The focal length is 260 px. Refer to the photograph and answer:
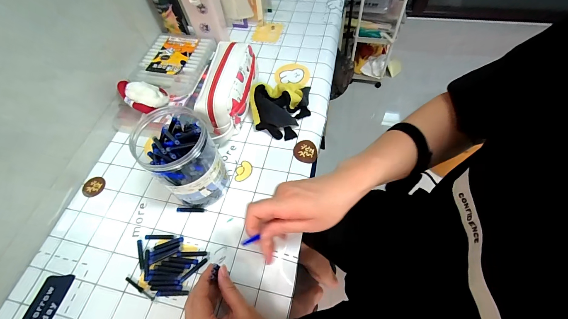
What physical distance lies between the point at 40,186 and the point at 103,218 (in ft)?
0.418

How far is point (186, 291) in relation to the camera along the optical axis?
0.386 m

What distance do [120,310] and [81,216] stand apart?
18.6cm

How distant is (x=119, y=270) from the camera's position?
0.408m

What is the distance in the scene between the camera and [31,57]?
1.314 feet

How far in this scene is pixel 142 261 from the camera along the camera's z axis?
1.345ft

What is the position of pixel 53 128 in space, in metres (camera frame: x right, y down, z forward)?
(-0.404, -0.054, 0.462)

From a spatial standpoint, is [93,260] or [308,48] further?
[308,48]

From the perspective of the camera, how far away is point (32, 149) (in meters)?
0.448

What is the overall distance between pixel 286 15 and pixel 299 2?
0.078 metres

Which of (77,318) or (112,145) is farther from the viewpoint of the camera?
(112,145)

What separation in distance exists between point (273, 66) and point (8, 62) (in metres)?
0.458

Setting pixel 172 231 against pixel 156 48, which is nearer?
pixel 172 231

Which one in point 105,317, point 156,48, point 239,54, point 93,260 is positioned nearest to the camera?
point 105,317

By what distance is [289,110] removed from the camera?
20.77 inches

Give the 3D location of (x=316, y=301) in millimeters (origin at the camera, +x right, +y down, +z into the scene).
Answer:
(116, 514, 949)

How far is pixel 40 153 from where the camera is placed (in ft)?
1.497

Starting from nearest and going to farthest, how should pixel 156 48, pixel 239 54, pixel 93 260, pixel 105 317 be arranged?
pixel 105 317 → pixel 93 260 → pixel 239 54 → pixel 156 48

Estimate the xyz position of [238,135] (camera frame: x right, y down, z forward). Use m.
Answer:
(-0.091, -0.048, 0.523)

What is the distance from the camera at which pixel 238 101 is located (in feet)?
1.590

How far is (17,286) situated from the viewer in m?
0.407

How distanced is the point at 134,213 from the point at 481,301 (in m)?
0.486

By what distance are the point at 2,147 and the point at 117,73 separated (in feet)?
0.732
